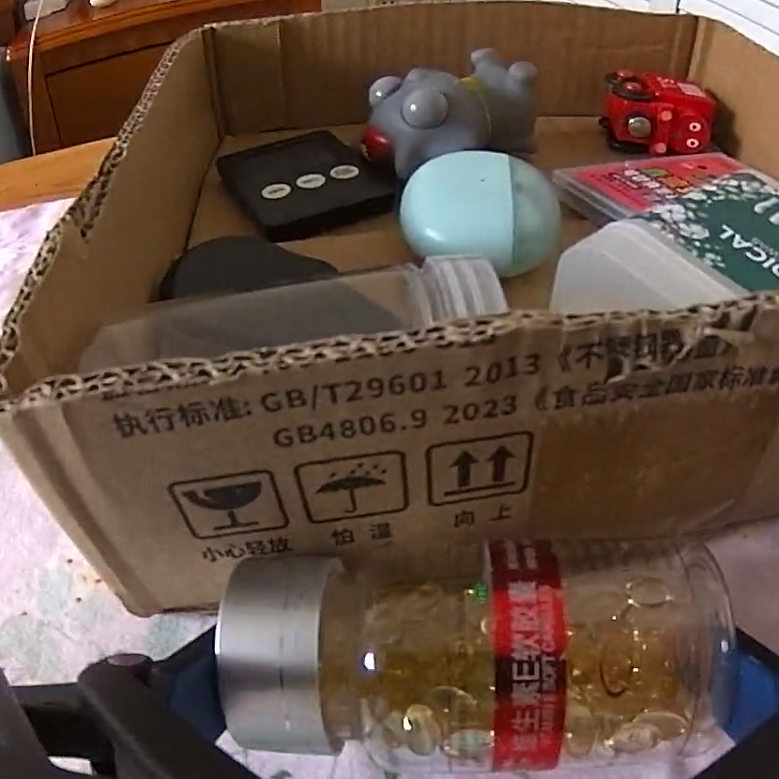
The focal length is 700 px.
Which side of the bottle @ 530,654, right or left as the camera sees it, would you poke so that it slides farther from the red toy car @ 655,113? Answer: Right
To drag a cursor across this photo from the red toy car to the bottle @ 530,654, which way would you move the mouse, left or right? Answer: Left
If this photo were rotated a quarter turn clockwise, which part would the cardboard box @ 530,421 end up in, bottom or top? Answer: Bottom
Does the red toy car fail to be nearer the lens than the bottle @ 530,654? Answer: Yes
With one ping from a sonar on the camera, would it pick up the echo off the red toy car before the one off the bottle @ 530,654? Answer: No
